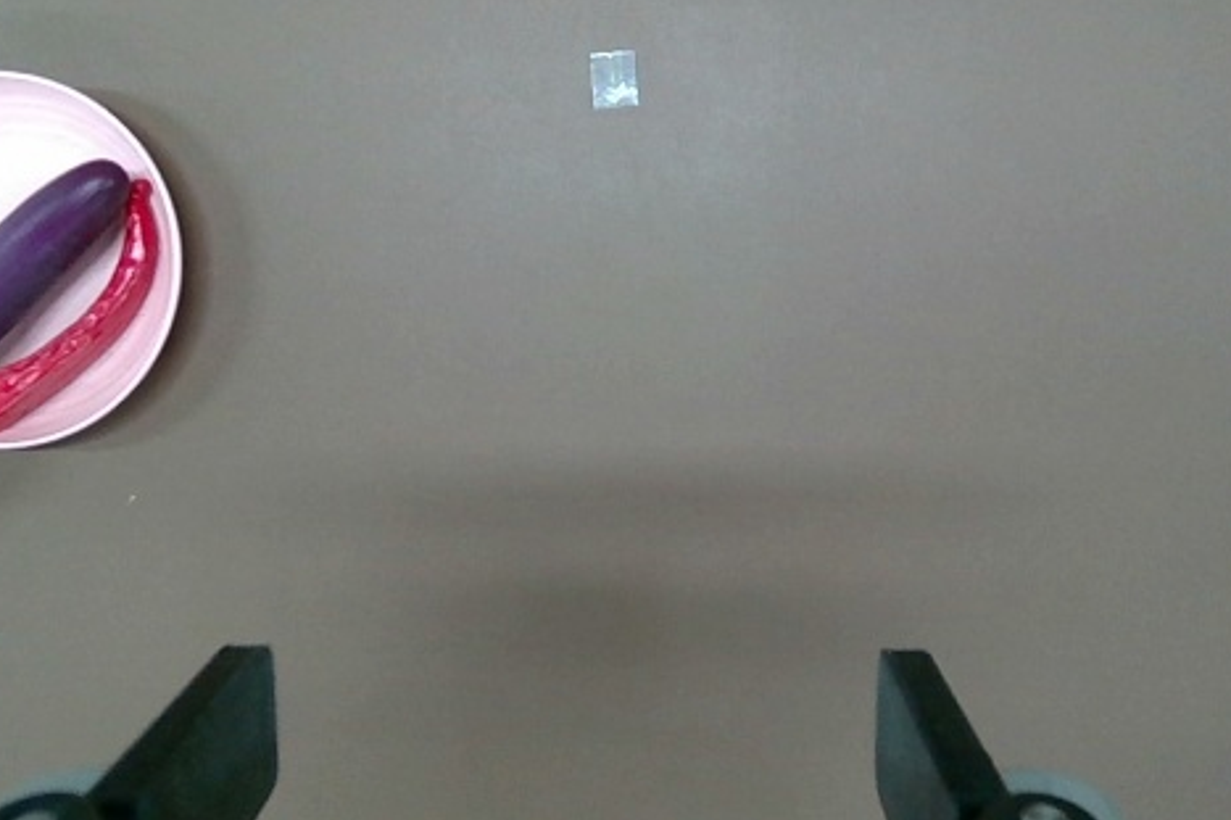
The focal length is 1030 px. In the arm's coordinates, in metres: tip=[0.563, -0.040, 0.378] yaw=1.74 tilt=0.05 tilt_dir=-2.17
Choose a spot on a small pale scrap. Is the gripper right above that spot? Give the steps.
Small pale scrap: pixel (615, 77)
Spot straight below the gripper: (651, 363)
Error right in the picture: about -0.016 m
Error up in the picture: about 0.153 m
Picture right, in the arm's axes = (cos(yaw), sin(yaw)) = (cos(1.74), sin(1.74)) = (-0.168, 0.986)
Picture up, in the arm's axes = (-sin(yaw), cos(yaw)) = (-0.986, -0.168)
Move = error right * picture right + error up * picture up = -0.016 * (-0.168, 0.986) + 0.153 * (-0.986, -0.168) = (-0.148, -0.041) m
New position = tip + move = (0.563, -0.040) + (-0.148, -0.041) = (0.415, -0.081) m
Length of the move = sqrt((-0.148)^2 + (-0.041)^2) = 0.154 m
Lined up (within 0.02 m)? 0.154 >= 0.02, so no
